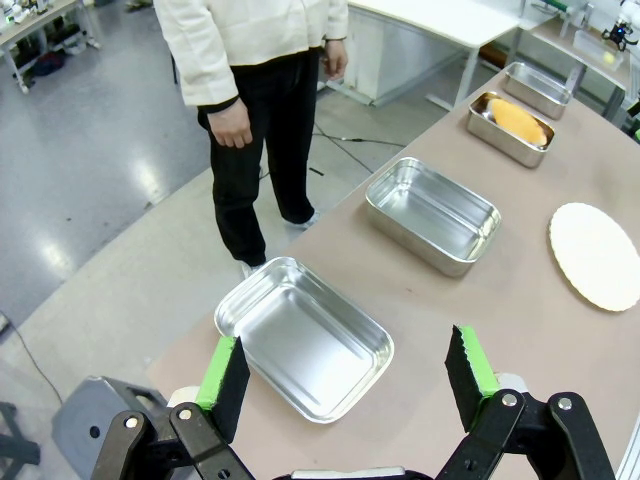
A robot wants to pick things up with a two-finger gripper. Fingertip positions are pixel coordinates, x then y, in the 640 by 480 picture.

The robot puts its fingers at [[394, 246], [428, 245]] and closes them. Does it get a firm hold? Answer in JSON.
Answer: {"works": false, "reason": "off_balance"}

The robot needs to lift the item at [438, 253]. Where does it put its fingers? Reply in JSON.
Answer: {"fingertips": [[466, 248], [488, 264]]}

